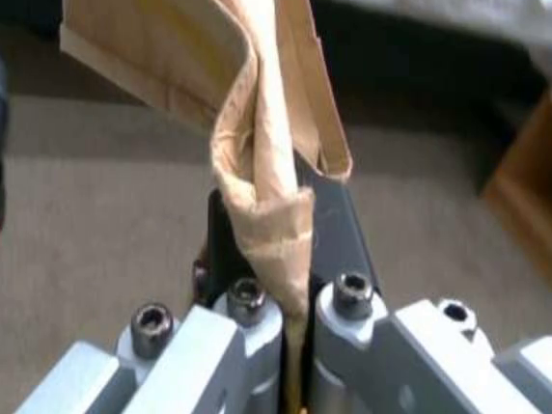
<question>Work out how far the surface at (379, 185) is from the camera's viewpoint. Use a full sentence.</question>
<answer>Seen from the camera, the surface at (379, 185) lies at a depth of 122.9 cm.</answer>
<question>Could you estimate how far the surface at (393, 144) is from the camera? Use a full sentence.</question>
<answer>The surface at (393, 144) sits 139.6 cm from the camera.</answer>
<question>Give me the depth of the surface at (33, 268). Use a full sentence.</question>
<answer>The surface at (33, 268) is at a depth of 67.4 cm.</answer>
<question>How far off is the surface at (180, 162) from the surface at (393, 144)? Use a full sentence.</question>
<answer>From the surface at (393, 144) to the surface at (180, 162) it is 69.1 cm.</answer>
<question>Compared with the surface at (445, 200), is the surface at (180, 162) closer to the camera? (yes/no)</question>
<answer>yes</answer>
<question>How far off is the surface at (547, 10) from whoever took this picture? Use a full sentence.</question>
<answer>The surface at (547, 10) has a depth from the camera of 103.1 cm.</answer>
